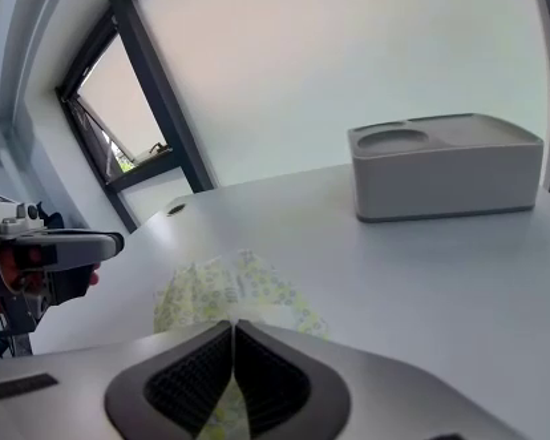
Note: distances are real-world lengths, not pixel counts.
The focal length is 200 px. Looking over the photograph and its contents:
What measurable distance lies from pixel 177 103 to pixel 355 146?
900mm

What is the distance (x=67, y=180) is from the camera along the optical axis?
0.931 metres

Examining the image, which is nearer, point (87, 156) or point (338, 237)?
point (338, 237)

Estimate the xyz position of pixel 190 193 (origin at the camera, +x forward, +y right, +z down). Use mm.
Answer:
(1085, -483, -157)

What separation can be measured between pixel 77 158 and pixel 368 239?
1.762 m

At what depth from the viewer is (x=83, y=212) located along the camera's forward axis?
3.406ft

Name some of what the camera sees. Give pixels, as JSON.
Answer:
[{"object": "tissues", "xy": [225, 286]}]

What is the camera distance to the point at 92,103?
3.149ft

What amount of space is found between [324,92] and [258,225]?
62.3cm

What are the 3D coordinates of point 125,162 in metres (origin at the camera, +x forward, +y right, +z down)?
(1.320, -1.192, -0.480)

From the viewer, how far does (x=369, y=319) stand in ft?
0.502

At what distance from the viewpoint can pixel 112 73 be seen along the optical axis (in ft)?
2.578

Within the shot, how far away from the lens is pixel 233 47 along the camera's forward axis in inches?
25.04

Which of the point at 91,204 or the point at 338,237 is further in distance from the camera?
the point at 91,204

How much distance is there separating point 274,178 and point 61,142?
1.573 m

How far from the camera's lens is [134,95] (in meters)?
0.888

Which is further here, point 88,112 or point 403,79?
point 88,112

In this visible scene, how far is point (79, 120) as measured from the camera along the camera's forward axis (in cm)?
94.4
